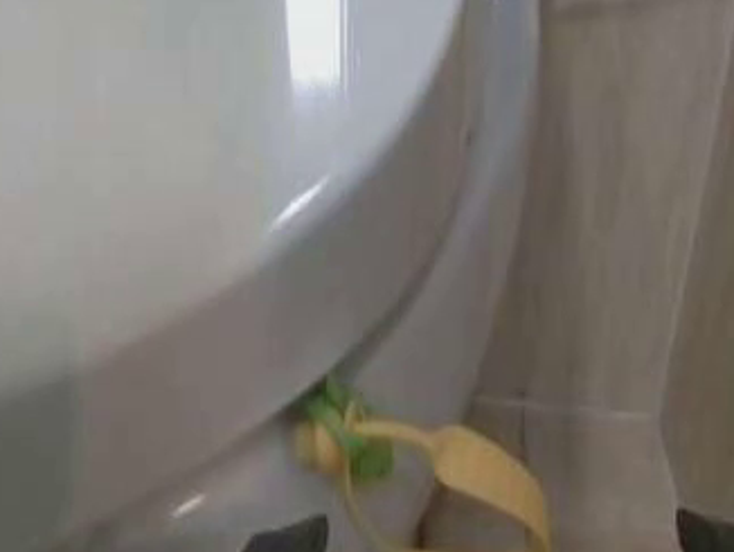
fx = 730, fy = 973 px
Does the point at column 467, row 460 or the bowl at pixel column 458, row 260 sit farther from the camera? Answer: the bowl at pixel column 458, row 260
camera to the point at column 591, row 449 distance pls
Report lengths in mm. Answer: 884 mm
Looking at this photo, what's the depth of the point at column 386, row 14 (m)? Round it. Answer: 0.30 m
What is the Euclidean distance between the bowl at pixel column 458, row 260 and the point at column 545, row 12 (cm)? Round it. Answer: 54 cm
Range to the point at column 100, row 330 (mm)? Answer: 206 mm
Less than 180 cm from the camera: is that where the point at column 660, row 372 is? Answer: yes
